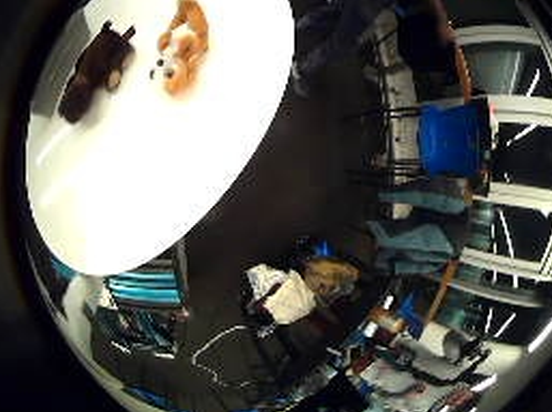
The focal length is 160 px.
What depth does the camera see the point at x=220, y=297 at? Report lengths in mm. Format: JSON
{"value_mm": 1182}
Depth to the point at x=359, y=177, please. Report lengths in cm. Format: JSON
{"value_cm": 157.5}
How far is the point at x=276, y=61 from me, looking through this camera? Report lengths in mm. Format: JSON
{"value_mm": 297}
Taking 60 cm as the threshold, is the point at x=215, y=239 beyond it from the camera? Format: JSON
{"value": true}
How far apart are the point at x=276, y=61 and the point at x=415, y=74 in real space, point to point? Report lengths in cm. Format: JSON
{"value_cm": 260.4}
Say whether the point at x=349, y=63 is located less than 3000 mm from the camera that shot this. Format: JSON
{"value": true}
